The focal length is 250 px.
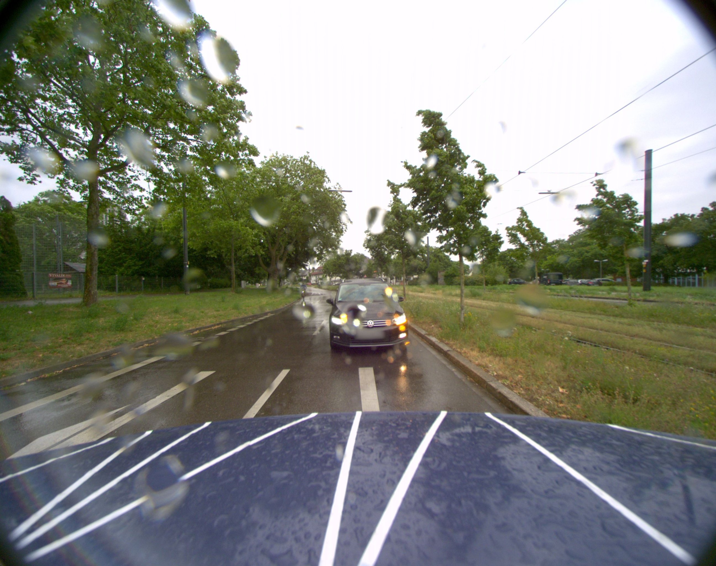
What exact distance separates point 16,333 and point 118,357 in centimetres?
305

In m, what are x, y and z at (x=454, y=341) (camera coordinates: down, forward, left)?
(1.27, 5.74, -2.18)

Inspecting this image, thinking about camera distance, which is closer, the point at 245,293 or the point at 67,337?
the point at 67,337

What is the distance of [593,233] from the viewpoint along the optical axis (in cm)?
1203

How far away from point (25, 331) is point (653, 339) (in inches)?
642

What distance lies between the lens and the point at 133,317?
9.54 m

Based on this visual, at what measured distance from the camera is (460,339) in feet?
18.9

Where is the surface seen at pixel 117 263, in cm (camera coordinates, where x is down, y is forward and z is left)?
(-178, 2002, 1924)

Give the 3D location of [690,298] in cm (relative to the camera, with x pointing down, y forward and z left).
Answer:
(75, 1454, -1912)

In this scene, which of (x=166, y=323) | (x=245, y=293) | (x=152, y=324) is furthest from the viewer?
(x=245, y=293)

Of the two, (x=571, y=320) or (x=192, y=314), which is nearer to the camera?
(x=571, y=320)

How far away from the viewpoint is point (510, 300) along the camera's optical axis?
17.4 m

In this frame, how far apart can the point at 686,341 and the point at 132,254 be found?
31.5 metres

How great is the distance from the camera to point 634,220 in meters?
11.4

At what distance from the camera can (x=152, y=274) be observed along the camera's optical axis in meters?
22.1

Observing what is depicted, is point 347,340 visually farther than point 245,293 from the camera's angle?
No

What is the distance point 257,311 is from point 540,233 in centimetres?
1883

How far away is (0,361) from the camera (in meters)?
4.98

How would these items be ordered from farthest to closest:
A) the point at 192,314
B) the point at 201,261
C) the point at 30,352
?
the point at 201,261
the point at 192,314
the point at 30,352

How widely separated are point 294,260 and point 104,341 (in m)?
32.1

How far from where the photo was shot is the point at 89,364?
549 centimetres

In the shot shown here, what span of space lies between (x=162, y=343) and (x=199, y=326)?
6.77 ft

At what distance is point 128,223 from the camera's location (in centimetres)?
2115
